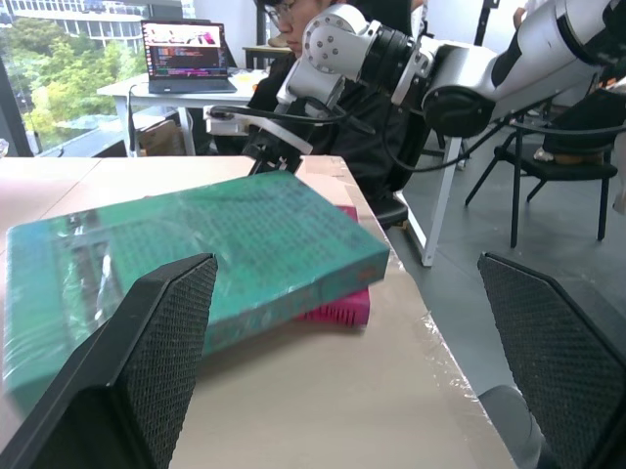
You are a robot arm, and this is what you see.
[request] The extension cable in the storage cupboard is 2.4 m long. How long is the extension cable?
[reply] The extension cable is 2.4 m long.
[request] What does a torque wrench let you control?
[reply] It lets you control how tightly a bolt or nut is turned.
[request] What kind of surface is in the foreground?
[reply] A light tan tabletop
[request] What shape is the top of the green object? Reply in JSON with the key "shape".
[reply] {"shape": "rectangle"}
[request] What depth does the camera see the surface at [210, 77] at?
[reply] 137.2 centimeters
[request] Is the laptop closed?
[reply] No, it's open
